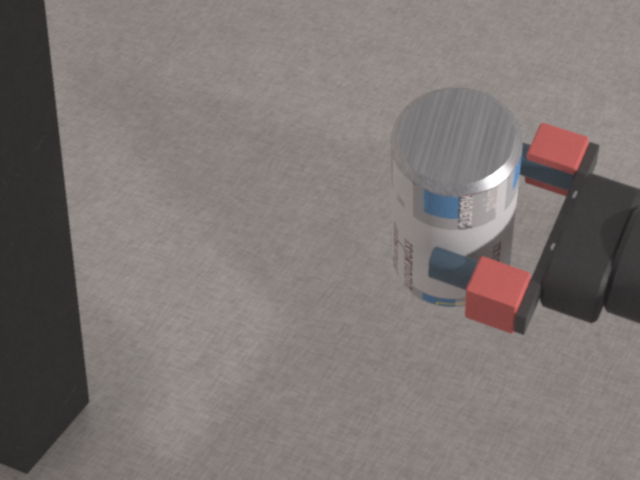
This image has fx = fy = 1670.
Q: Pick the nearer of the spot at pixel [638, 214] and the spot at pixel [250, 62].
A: The spot at pixel [638, 214]
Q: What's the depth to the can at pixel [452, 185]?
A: 0.82 m
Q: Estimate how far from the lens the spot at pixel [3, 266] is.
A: 1.74 m
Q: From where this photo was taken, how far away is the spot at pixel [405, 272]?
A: 0.91 m
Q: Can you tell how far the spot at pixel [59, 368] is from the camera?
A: 1.92 m
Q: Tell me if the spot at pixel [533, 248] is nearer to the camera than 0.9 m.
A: No
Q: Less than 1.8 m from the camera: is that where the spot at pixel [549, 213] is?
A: No
